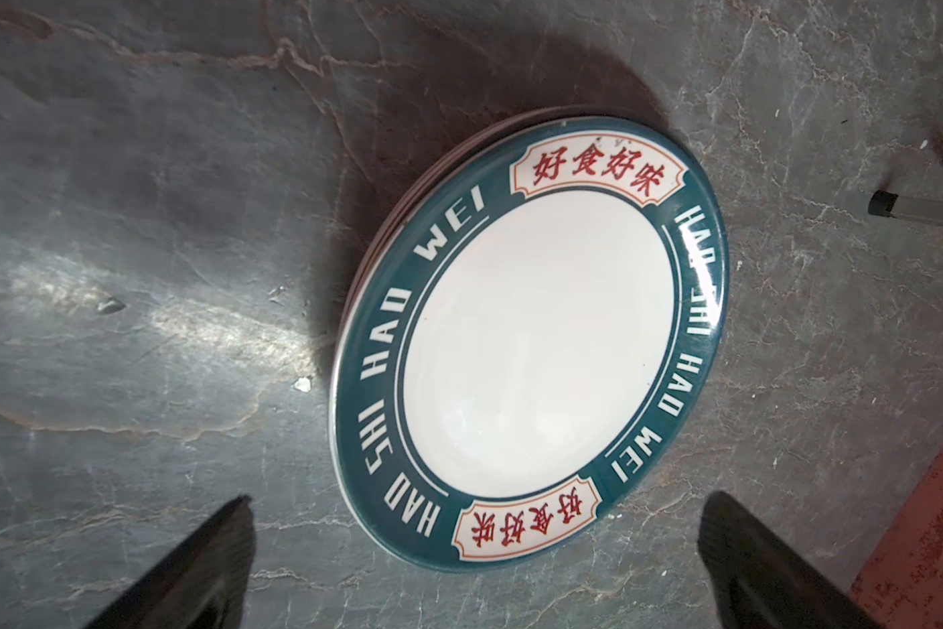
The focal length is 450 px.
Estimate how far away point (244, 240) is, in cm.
14.8
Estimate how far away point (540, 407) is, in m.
0.218
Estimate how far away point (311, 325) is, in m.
0.168
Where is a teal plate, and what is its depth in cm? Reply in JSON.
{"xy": [534, 320], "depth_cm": 20.1}
